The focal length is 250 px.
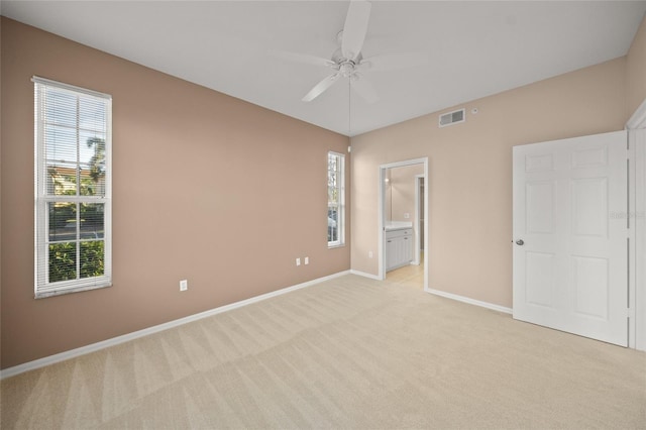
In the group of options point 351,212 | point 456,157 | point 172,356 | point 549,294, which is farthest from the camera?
point 351,212

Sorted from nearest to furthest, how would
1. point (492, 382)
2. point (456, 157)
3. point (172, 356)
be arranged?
point (492, 382) → point (172, 356) → point (456, 157)

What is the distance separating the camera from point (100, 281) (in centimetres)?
250

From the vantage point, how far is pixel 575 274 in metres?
2.75

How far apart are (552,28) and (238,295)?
4396 mm

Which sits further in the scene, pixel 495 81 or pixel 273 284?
pixel 273 284

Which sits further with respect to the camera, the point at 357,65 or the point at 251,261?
the point at 251,261

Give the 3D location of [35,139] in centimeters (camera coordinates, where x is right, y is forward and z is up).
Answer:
(-246, 217, 65)

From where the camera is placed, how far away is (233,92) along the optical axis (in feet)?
10.9

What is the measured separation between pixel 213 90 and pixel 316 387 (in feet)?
11.5

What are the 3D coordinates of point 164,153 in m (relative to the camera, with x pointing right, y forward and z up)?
(-1.81, 2.88, 0.70)

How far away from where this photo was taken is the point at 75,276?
7.84 ft

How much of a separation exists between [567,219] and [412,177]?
3720mm

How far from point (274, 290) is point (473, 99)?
4.05 metres

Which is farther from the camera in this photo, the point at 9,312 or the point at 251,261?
the point at 251,261

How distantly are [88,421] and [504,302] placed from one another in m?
4.26

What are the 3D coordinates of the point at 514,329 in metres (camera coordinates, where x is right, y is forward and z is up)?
(2.16, 2.86, -1.29)

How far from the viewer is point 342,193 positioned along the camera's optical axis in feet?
17.2

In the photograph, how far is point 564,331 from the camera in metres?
2.79

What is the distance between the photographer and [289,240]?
4.21 m

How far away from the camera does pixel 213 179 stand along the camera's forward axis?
329cm

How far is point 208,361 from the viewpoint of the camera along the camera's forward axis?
7.45 feet

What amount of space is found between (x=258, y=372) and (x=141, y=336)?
5.01ft
